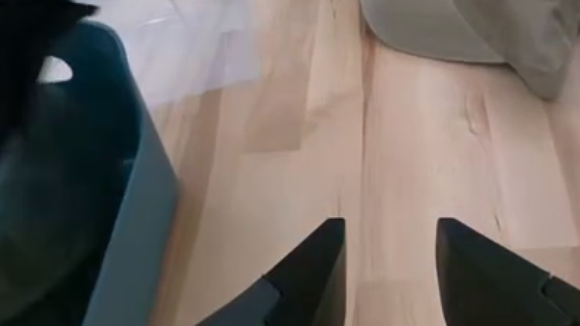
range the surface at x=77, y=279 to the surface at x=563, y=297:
28.7 cm.
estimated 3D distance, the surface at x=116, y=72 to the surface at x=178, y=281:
13.4 cm.
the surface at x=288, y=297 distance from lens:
6.9 cm.
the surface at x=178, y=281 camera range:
31.3 cm.
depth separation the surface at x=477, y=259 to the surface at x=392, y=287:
19.9 cm.
